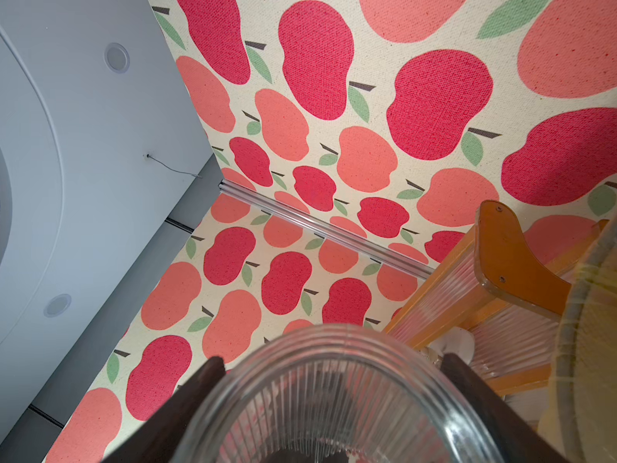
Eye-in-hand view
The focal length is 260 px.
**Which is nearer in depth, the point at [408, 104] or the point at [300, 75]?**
the point at [408, 104]

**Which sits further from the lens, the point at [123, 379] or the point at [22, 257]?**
the point at [22, 257]

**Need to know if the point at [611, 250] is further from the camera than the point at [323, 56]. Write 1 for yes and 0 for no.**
0

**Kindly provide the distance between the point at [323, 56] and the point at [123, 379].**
roughly 87.6 centimeters

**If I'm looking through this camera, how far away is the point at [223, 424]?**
roughly 7.5 centimeters

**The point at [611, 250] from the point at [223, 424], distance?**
roughly 23.8 centimeters

